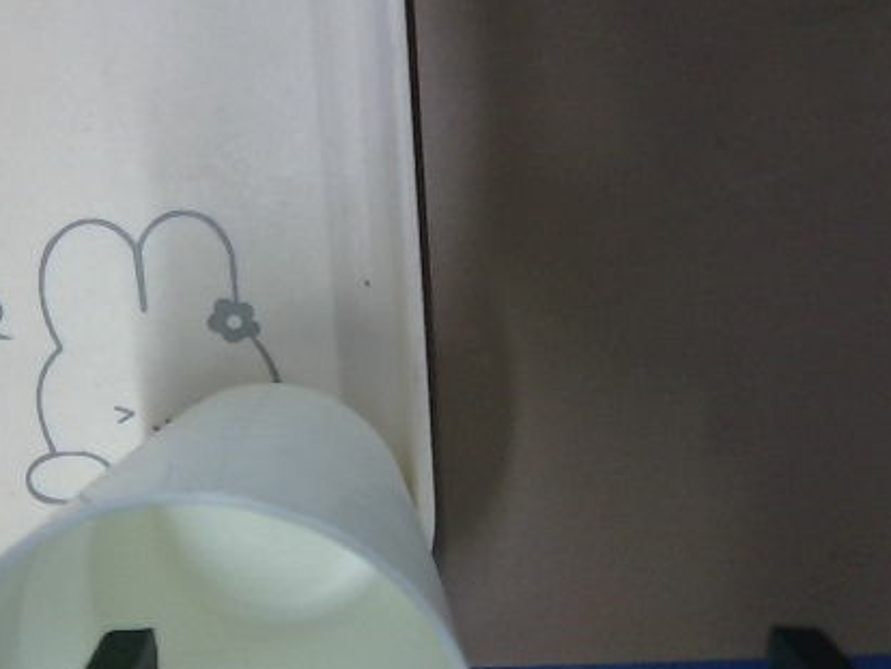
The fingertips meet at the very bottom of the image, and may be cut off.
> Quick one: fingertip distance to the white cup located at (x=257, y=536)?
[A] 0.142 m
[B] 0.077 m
[B]
